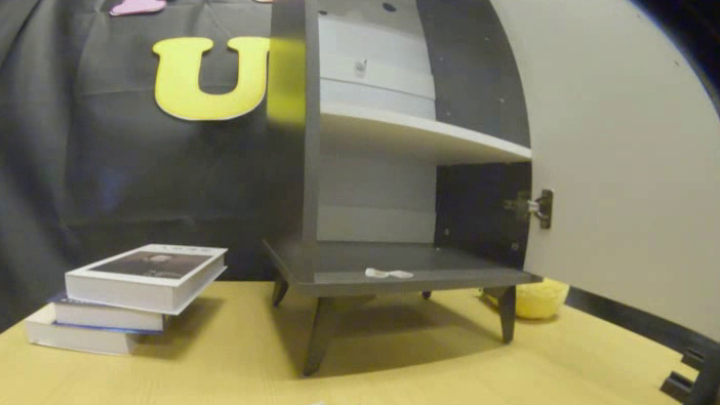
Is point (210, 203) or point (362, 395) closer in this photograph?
point (362, 395)

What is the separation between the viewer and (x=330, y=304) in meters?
0.35

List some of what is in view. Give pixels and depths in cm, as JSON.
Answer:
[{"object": "dark cabinet", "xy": [296, 93], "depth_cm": 36.0}, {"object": "wooden table", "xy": [45, 400], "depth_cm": 15.4}]

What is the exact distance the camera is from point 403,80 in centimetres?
73.2

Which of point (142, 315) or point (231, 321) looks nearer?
point (142, 315)

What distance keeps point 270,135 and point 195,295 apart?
1.085 ft

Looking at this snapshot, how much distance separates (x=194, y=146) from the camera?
717 millimetres

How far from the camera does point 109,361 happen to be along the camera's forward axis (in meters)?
0.27

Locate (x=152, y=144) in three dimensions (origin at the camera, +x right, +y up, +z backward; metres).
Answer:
(-0.485, 0.186, -0.671)

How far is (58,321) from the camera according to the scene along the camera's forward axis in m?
0.27

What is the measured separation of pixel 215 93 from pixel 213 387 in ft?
2.49

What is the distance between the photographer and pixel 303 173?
32.6cm

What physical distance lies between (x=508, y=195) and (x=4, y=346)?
0.85 m

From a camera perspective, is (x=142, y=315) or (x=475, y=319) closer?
(x=142, y=315)

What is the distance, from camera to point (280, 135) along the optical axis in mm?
453

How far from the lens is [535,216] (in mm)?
461

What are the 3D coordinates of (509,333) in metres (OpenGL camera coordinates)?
(0.267, -0.225, -0.471)

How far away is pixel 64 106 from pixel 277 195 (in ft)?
2.27
